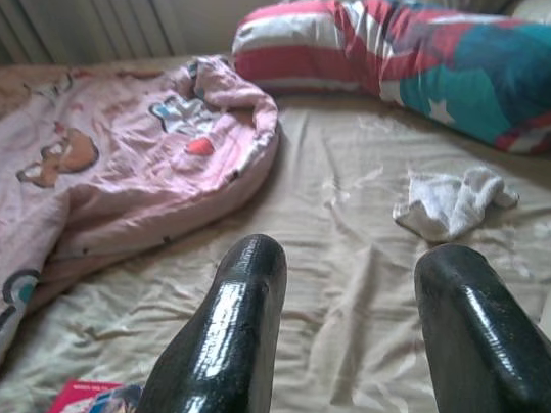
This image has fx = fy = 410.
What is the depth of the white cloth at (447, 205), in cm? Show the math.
Physical span ≈ 20.1 cm
Edge pixels: (393, 211), (517, 198)
Apparent span = √((517 - 393)² + (211 - 198)²) = 125 px
Depth = focal length × physical span / apparent span = 410 × 20.1 / 125 = 65.9 cm
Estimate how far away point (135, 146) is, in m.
0.898
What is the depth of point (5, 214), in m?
0.790
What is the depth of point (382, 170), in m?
0.776
